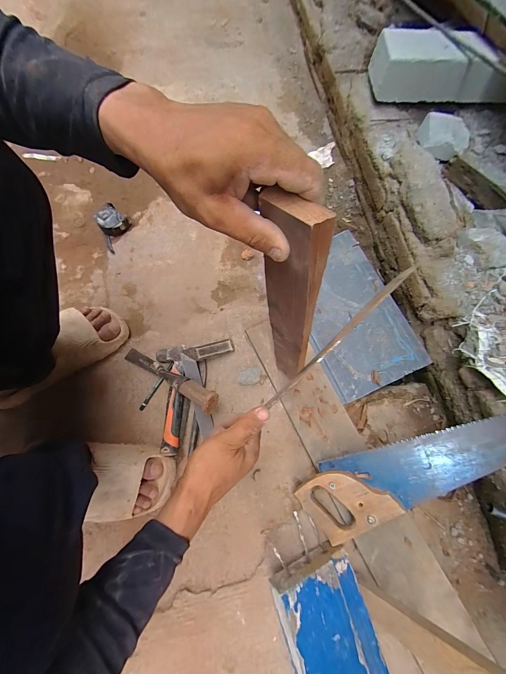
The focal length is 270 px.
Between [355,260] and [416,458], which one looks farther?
[355,260]

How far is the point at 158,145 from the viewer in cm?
18.2

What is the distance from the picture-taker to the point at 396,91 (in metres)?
0.587

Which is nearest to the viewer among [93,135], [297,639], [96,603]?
[93,135]

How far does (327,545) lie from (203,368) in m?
0.401

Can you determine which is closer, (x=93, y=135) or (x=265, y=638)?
(x=93, y=135)

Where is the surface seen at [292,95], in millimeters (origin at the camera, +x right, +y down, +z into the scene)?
(122, -750, 841)

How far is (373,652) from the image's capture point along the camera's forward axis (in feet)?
1.404

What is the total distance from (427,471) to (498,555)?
24.3 cm

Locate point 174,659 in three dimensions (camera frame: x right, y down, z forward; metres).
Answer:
(-0.134, 0.551, 0.463)

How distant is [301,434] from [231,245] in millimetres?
466

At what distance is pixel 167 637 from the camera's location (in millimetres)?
468

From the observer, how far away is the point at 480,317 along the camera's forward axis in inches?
18.95

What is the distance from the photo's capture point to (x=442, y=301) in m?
0.511

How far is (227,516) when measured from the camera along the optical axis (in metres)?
0.517

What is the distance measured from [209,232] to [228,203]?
0.510 m

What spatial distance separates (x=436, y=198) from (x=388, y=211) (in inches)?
3.97

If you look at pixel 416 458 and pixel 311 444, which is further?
pixel 311 444

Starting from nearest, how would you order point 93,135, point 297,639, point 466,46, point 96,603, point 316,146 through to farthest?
point 93,135
point 96,603
point 297,639
point 466,46
point 316,146

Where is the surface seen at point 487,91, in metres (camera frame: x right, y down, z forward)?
(0.499, -0.523, 0.576)

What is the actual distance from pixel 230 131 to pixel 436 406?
0.616m

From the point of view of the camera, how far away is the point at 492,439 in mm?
423

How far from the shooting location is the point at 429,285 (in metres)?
0.523
